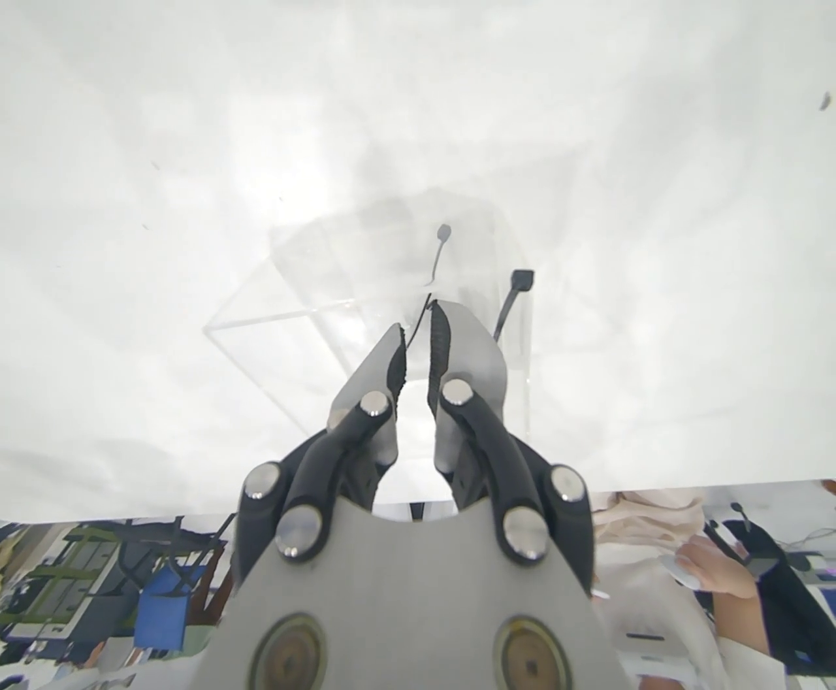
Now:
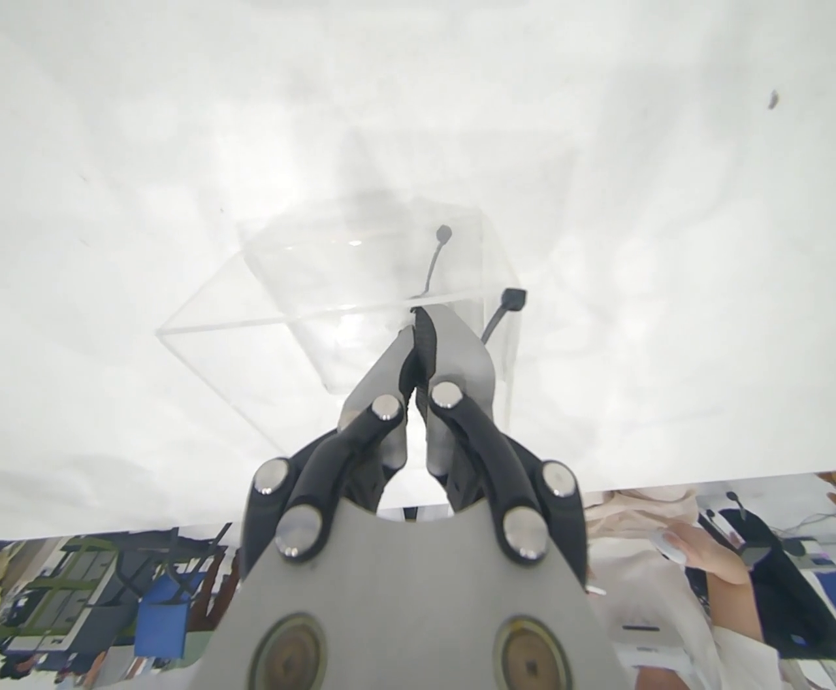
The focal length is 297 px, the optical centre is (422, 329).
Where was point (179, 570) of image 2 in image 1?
[179, 562]
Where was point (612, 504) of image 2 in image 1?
[617, 510]
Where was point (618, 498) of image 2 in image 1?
[623, 503]
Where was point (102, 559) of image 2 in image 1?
[104, 550]
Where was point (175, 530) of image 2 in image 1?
[178, 522]
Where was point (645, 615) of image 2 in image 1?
[649, 624]
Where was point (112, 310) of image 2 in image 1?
[162, 293]
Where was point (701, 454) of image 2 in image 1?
[720, 456]
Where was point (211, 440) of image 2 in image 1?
[237, 427]
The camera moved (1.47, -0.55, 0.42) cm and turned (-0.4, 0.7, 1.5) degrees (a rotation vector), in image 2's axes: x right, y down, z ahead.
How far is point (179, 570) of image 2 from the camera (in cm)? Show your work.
Same point in image 1: (179, 562)
Lens distortion: too large to triangulate
Depth ≈ 184.7 cm
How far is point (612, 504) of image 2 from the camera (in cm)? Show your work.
Same point in image 1: (617, 510)
Lens distortion: small
With the camera's turn undone = (617, 510) rotated by (0.4, -0.7, -1.5) degrees = (616, 501)
Disparity in x = 616 − 612 = 4 px, too small to triangulate
Depth ≈ 86.1 cm
